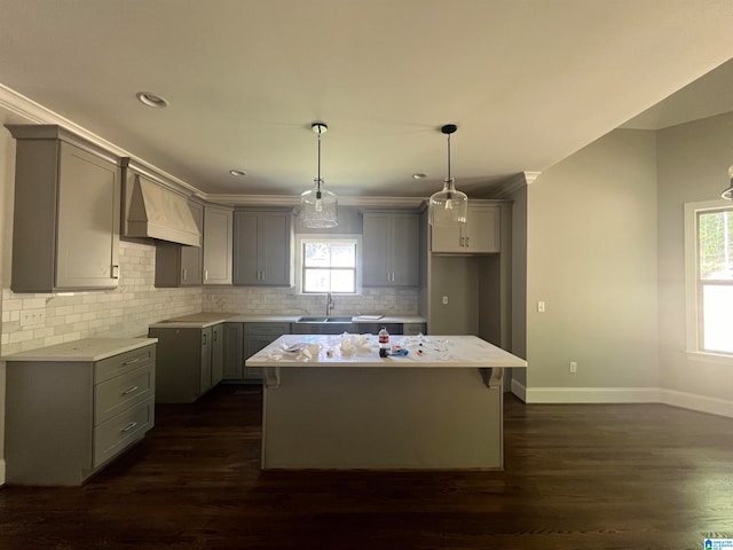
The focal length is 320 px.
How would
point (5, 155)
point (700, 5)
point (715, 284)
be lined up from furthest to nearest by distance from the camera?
point (715, 284), point (5, 155), point (700, 5)

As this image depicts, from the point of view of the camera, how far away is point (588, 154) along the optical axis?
3.67m

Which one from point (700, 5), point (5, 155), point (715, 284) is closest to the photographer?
point (700, 5)

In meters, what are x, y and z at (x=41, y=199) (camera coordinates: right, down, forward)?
(-2.23, -0.52, 2.19)

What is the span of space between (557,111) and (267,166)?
8.69ft

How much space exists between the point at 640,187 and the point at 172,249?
221 inches

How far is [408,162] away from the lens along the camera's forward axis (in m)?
3.22

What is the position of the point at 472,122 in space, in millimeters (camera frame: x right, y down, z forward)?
(795, -1148, 2389)

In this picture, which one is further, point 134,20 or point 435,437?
point 435,437

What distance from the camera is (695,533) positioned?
5.90 ft

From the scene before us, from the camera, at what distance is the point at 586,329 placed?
367cm

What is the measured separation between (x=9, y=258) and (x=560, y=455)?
431cm

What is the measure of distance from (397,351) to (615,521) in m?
1.60

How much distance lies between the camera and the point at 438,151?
9.71 feet

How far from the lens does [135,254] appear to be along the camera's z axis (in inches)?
139

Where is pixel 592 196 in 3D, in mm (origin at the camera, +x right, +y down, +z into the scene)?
(2611, -906, 3674)

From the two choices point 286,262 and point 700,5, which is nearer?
point 700,5

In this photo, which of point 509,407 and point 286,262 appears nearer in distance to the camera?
point 509,407

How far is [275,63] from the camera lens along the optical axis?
5.67ft

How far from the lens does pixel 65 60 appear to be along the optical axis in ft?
5.61

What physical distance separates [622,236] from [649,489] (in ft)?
8.64

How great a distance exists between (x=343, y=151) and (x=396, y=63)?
128cm

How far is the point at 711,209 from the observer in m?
3.42
